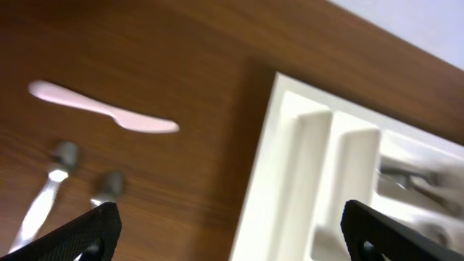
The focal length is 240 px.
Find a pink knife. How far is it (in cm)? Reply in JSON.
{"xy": [134, 122], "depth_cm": 30.6}
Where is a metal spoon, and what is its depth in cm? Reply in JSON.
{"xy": [63, 164], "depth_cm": 27.9}
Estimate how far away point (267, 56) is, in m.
0.372
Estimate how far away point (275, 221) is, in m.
0.329
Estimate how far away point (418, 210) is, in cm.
33.8
